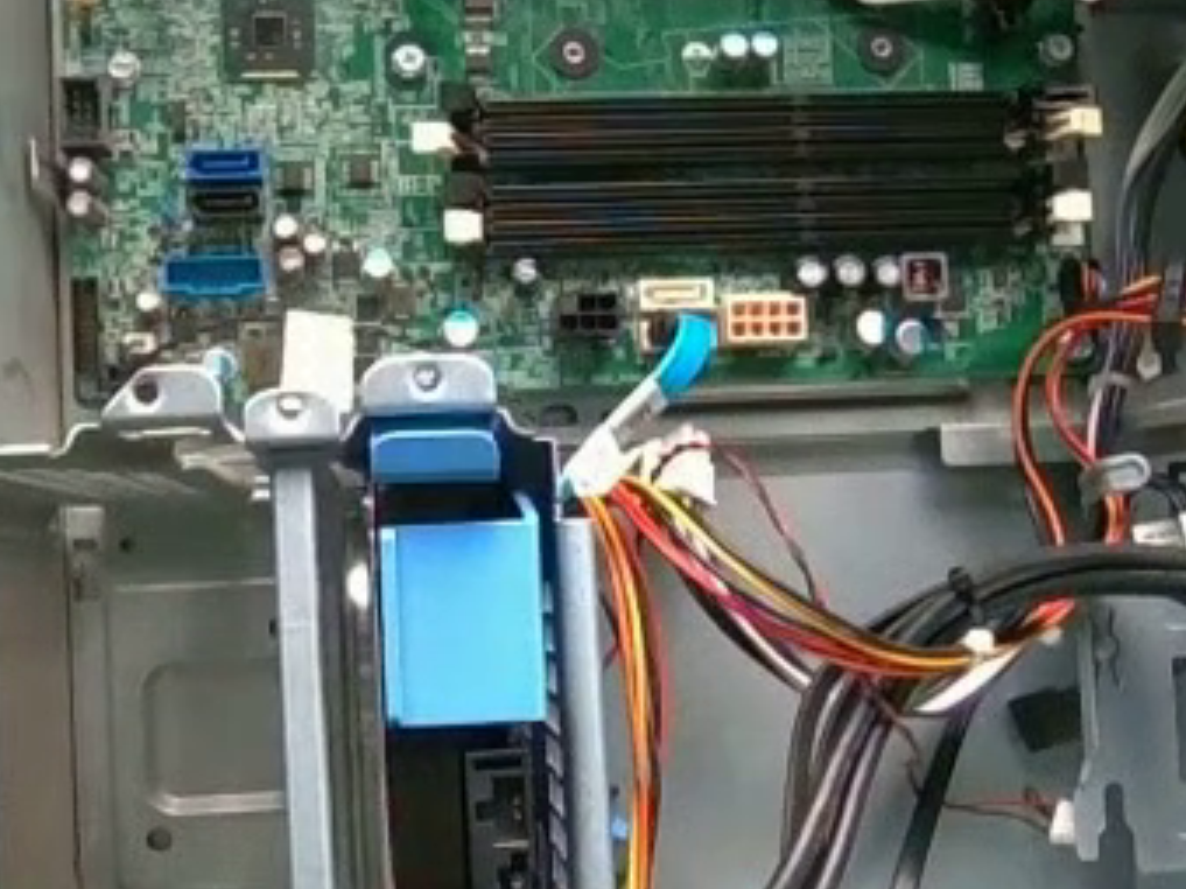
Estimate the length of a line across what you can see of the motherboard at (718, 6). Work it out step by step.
True size ≈ 24.6 cm
Opposite edges: (60, 16), (1074, 2)
Apparent size = √((1074 - 60)² + (16 - 2)²) = 1014 px
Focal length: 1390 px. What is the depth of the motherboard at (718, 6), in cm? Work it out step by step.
Distance = focal length · true size / apparent size = 1390 · 24.6 / 1014 = 33.7 cm
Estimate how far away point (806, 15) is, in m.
0.34
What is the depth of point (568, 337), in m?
0.32
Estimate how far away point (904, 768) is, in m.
0.34
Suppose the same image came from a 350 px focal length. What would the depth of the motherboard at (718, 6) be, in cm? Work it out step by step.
Distance = focal length · true size / apparent size = 350 · 24.6 / 1014 = 8.5 cm
